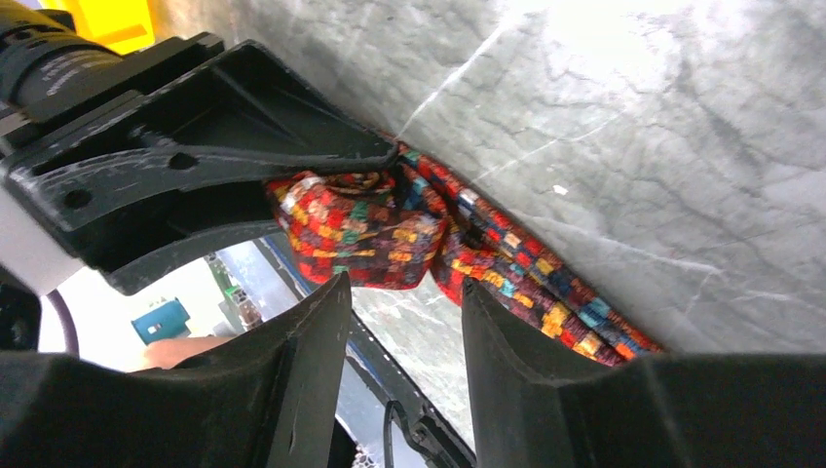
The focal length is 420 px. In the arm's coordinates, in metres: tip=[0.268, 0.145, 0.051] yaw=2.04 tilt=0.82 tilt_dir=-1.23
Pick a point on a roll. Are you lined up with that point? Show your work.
Roll: at (360, 230)
Where the gripper would land if lowered vertically: (476, 233)
Offset right in the picture: about -0.025 m
Offset up in the picture: about 0.009 m
Picture right, in the arm's axes = (cos(yaw), sin(yaw)) = (cos(2.04), sin(2.04)) = (-0.452, 0.892)
Picture up, in the arm's axes = (-sin(yaw), cos(yaw)) = (-0.892, -0.452)
Move = offset right * picture right + offset up * picture up = -0.025 * (-0.452, 0.892) + 0.009 * (-0.892, -0.452) = (0.003, -0.026) m
Goal = tip + move = (0.268, 0.145) + (0.003, -0.026) = (0.271, 0.119) m
Length of the move = sqrt(0.003^2 + (-0.026)^2) = 0.026 m
Lined up (within 0.02 m)? 0.026 >= 0.02, so no
